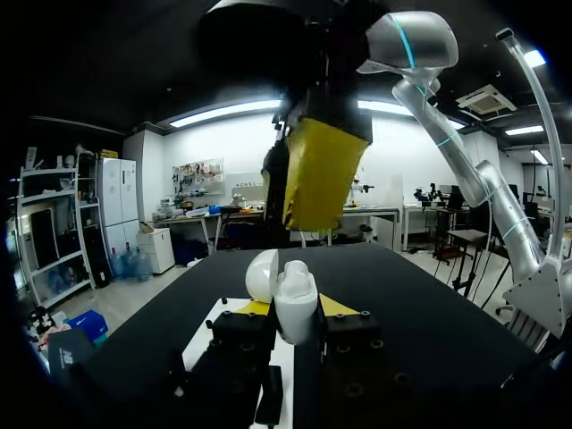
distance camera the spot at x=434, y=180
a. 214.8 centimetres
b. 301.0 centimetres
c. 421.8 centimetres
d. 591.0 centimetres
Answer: b
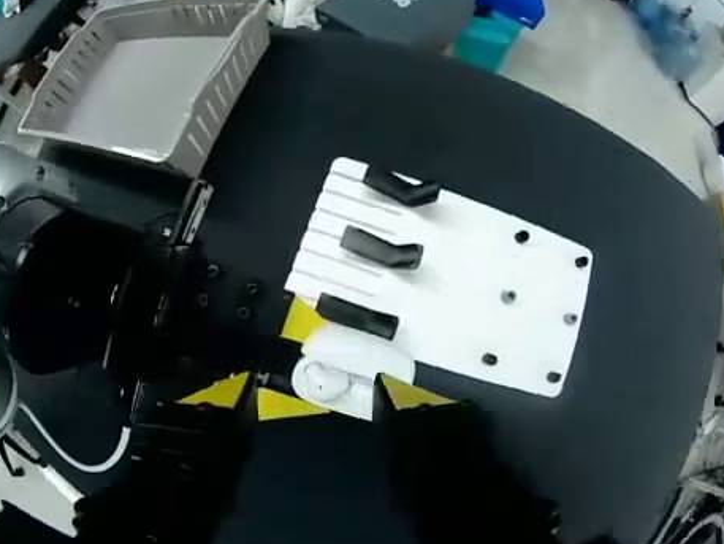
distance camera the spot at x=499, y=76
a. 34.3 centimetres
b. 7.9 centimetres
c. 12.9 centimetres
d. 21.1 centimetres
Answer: a
